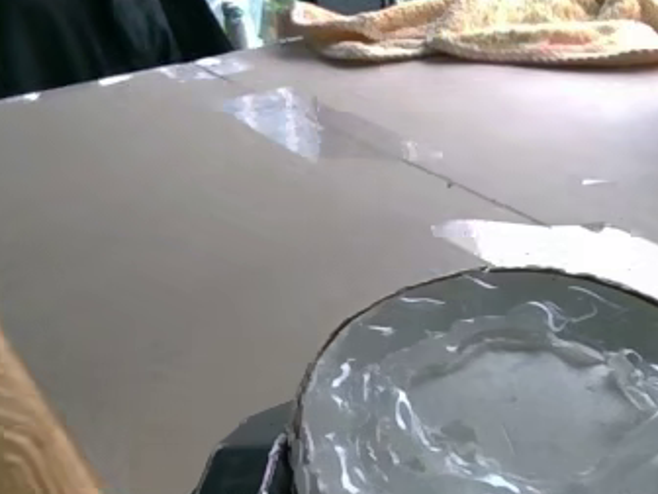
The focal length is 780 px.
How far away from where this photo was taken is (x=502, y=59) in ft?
1.646

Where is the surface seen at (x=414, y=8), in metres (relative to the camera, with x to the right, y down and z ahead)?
(0.064, -0.174, 0.584)

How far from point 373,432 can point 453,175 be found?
29.2cm

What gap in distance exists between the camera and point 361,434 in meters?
0.074

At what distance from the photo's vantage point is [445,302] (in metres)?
0.089

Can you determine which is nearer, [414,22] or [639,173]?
[639,173]

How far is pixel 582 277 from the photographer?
87 millimetres

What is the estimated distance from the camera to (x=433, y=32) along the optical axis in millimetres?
549

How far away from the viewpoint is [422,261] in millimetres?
282

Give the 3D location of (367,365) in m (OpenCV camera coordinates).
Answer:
(0.004, 0.013, 0.083)

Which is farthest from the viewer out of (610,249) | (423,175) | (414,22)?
(414,22)

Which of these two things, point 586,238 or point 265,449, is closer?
point 265,449

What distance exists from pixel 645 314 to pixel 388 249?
21.3cm

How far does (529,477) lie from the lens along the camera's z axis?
2.67 inches

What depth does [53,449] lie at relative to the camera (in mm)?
140

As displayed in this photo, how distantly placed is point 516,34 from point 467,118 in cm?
11.3

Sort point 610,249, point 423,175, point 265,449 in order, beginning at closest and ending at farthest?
1. point 265,449
2. point 610,249
3. point 423,175

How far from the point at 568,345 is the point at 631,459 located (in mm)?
17

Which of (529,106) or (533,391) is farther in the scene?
(529,106)

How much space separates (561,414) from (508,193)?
0.269m

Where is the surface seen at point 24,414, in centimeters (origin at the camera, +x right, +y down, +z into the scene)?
(-5.1, 2.8, 13.4)

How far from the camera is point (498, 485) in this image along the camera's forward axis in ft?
0.221

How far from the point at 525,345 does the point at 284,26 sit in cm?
57.9
